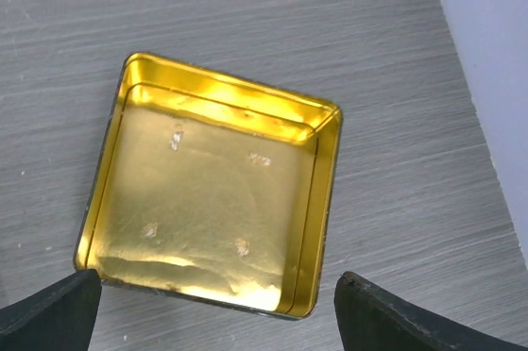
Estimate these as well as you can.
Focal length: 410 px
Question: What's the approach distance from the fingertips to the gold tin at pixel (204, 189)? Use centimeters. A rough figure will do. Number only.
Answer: 16

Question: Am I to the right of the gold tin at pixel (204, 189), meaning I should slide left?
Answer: yes

